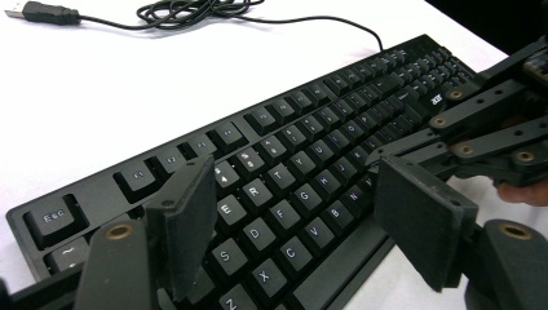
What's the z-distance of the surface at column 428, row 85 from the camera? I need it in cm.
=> 27.9 cm from the camera.
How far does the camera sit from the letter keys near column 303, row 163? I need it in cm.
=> 17.6 cm from the camera.
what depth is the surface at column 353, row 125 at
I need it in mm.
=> It's about 211 mm away.
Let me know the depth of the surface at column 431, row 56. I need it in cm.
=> It's roughly 31.8 cm from the lens.
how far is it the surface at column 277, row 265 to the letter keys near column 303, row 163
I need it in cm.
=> Around 6.4 cm.
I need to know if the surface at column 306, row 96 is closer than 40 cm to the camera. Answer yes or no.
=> Yes
